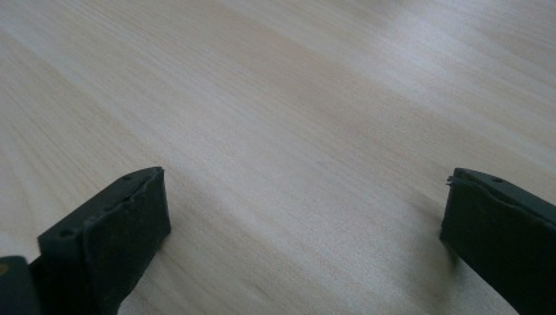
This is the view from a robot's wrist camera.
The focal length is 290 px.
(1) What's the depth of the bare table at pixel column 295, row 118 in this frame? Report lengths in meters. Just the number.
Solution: 0.117
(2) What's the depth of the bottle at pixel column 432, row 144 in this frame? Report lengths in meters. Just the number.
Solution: Not in view.
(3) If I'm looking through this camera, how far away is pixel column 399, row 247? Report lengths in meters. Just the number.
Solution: 0.095
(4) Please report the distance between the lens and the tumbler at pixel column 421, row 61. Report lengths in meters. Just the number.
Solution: Not visible.
